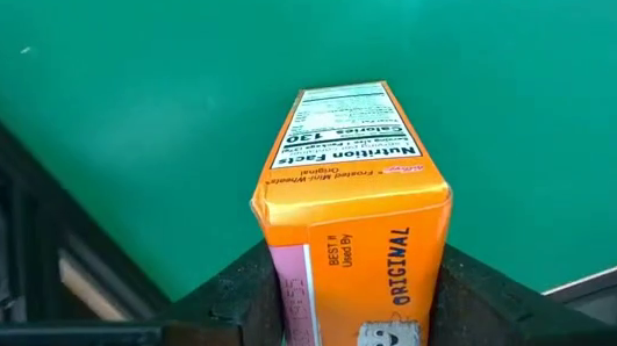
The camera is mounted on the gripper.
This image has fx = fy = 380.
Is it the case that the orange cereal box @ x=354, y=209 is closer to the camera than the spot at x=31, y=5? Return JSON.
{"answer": true}
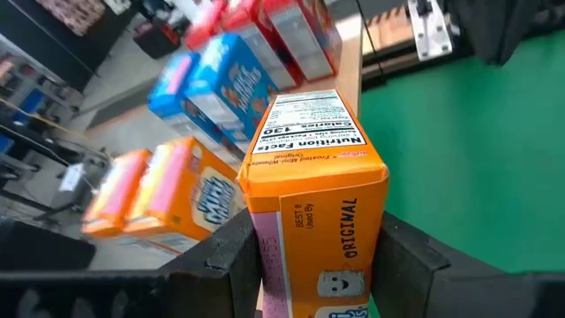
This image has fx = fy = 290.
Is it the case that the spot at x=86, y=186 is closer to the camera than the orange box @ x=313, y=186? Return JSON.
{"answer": false}
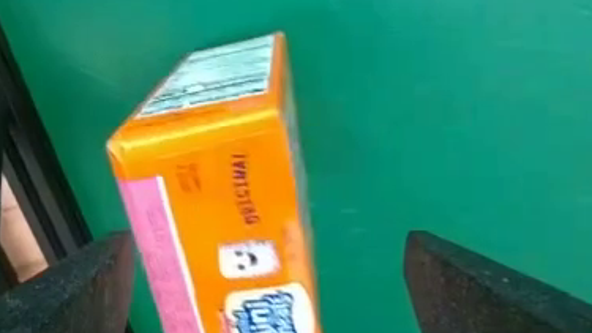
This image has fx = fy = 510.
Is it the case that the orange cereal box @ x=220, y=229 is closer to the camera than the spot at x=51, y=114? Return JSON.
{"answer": true}
